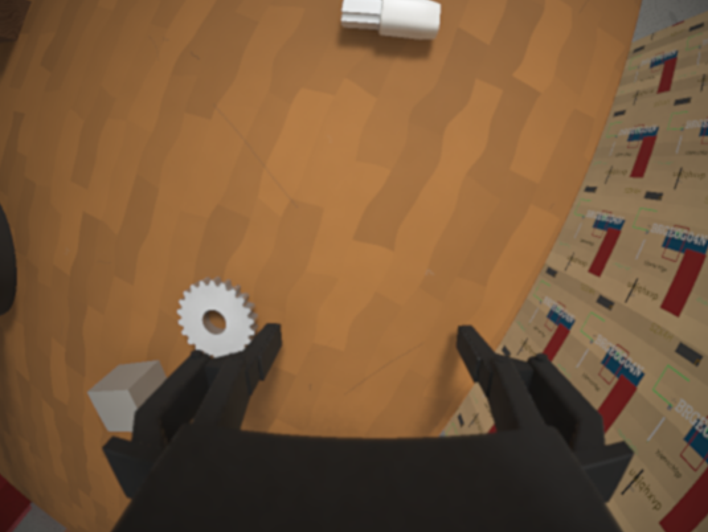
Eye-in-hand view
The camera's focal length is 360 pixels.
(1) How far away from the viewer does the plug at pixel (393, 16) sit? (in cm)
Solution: 11.2
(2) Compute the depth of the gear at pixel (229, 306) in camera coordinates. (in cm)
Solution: 14.8
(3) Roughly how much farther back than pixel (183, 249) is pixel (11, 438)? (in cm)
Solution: 5.2
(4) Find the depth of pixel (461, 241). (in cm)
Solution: 14.4
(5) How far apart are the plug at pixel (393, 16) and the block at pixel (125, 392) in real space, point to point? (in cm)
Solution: 19.7
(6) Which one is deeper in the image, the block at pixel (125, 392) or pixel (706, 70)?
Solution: pixel (706, 70)
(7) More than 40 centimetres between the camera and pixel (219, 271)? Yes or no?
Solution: no
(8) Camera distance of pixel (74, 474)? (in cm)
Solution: 20.0
